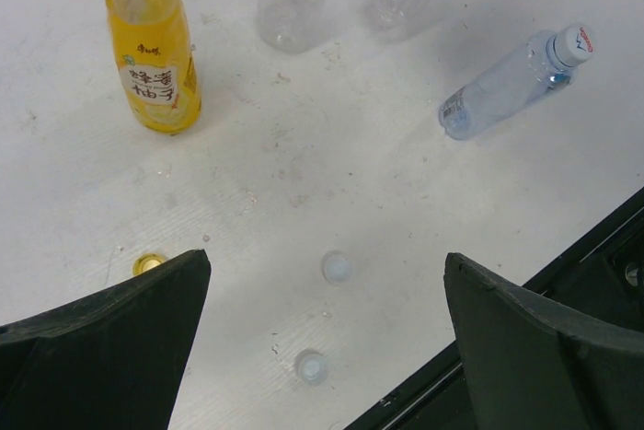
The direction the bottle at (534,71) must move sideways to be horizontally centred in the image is left.
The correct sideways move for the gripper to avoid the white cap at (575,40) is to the left.
